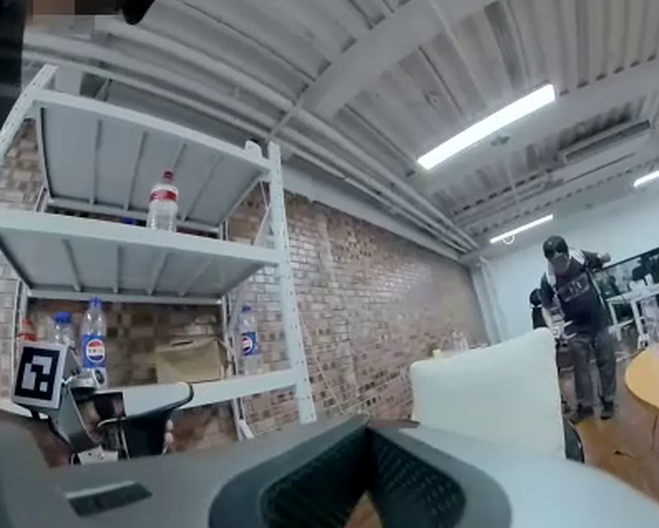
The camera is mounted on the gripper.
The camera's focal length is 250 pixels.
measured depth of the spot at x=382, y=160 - 275.7 centimeters
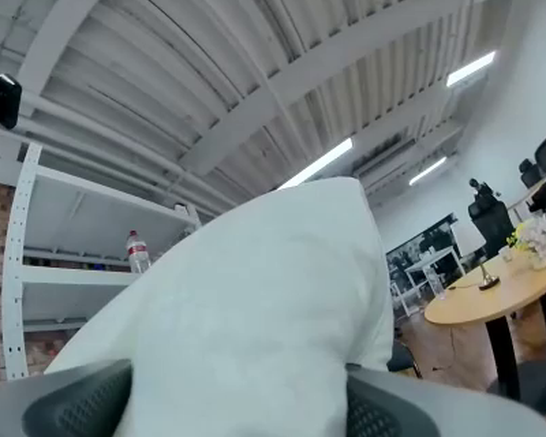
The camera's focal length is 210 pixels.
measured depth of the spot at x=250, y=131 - 192.7 centimeters
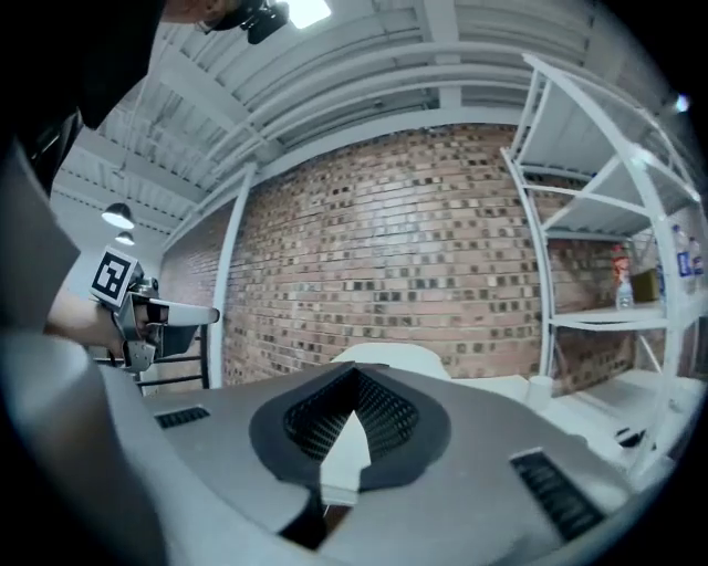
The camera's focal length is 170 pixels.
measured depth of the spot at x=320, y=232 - 107.7 centimeters
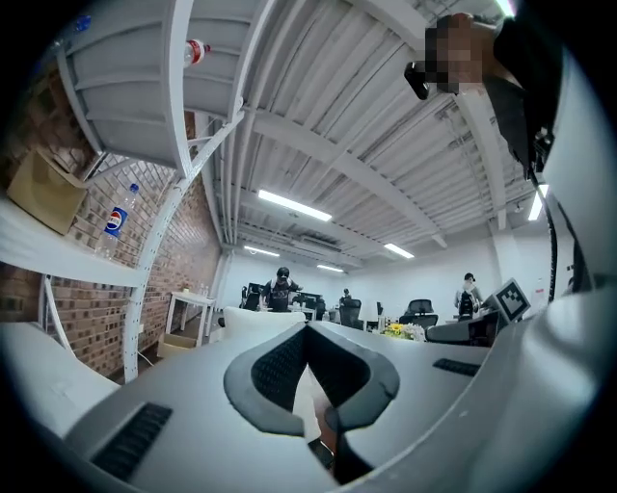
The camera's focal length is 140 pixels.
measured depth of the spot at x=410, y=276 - 392.7 centimeters
